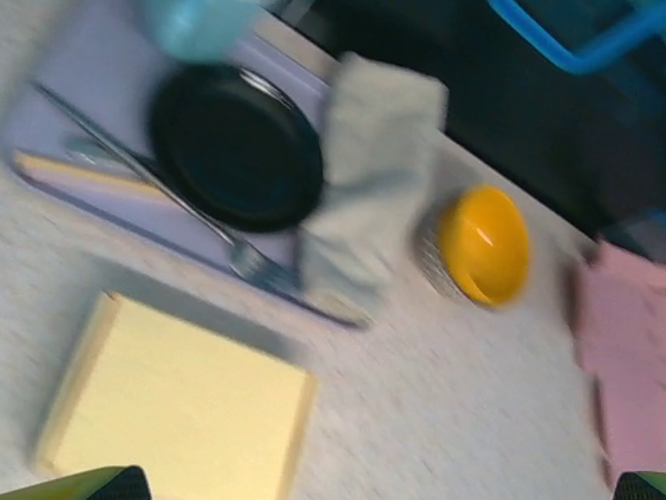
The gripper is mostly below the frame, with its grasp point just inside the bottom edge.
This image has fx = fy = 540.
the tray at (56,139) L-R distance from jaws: Left: 22 cm.
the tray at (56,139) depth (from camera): 36 cm.
